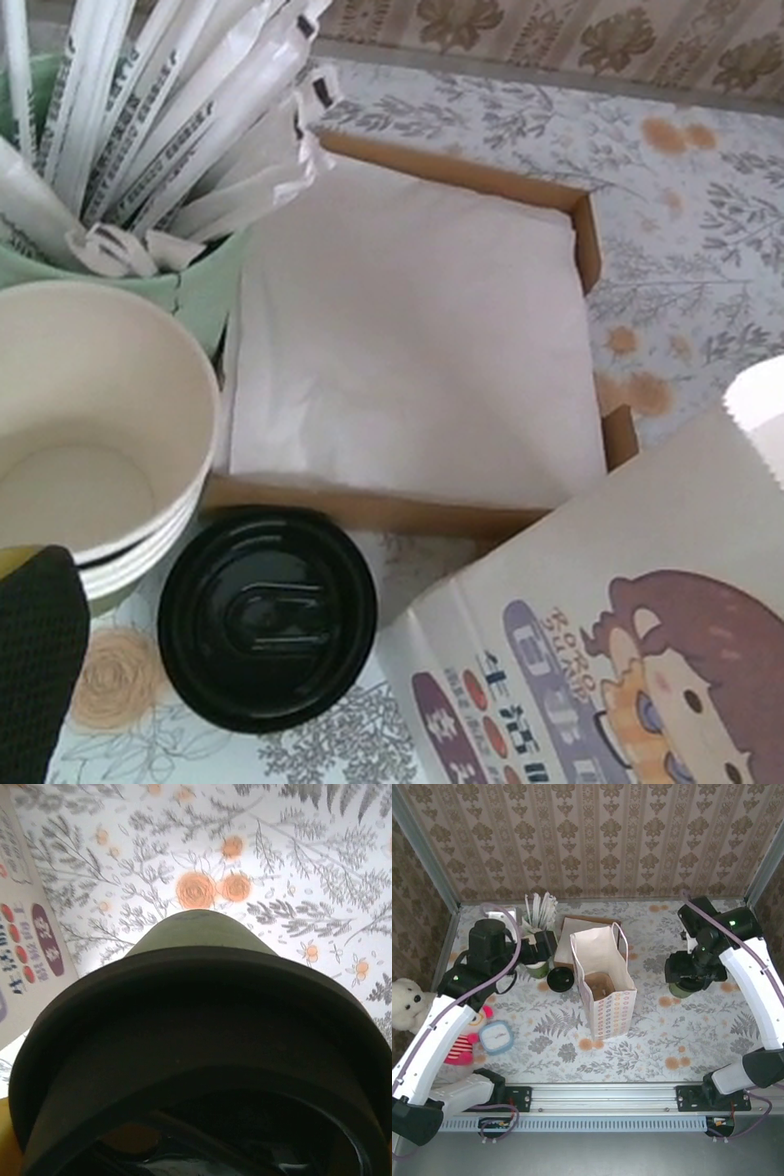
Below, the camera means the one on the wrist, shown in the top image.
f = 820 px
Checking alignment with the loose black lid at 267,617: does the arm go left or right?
Left.

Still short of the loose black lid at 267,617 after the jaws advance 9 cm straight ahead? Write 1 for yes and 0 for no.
1

